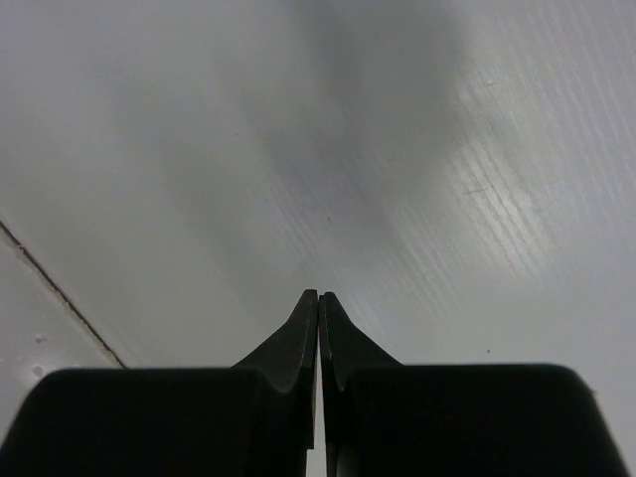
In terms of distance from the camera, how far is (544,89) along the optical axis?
0.167 meters

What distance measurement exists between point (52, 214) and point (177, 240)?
3.43 inches

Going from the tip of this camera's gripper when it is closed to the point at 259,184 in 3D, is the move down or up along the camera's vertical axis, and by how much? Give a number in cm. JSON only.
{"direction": "up", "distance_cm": 5.3}

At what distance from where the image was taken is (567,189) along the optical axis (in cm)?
18.0

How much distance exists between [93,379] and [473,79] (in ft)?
0.598

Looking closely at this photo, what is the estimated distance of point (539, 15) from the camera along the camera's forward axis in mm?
158

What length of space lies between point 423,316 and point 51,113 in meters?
0.240

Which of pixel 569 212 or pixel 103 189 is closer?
pixel 569 212

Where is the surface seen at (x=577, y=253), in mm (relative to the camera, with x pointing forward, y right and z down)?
(190, 124, 5)

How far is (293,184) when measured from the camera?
0.206 meters

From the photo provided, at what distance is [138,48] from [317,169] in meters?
0.109

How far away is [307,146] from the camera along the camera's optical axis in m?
0.197

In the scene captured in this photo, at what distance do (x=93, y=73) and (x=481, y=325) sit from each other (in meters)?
0.249

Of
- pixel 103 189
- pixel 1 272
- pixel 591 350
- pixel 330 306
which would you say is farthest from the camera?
pixel 1 272

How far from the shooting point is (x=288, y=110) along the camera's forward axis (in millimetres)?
192

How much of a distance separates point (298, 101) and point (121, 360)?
0.225 metres

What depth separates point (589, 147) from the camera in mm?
172

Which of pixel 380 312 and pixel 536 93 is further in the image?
pixel 380 312

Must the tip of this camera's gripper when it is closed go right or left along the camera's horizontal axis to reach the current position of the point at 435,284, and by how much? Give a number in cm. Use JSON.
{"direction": "right", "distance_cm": 6.2}

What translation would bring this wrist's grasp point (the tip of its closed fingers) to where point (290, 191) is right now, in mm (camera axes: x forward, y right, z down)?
(59, -16, -49)

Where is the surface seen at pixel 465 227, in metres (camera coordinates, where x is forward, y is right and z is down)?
(0.196, 0.070, -0.008)

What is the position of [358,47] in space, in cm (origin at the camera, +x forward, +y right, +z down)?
(17.5, 1.5, -8.9)

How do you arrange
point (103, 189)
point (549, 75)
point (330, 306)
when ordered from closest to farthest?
point (330, 306), point (549, 75), point (103, 189)

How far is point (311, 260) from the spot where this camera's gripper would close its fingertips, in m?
0.073

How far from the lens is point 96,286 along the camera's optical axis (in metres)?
0.260

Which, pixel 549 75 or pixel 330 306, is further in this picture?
pixel 549 75

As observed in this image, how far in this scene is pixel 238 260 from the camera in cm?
23.0
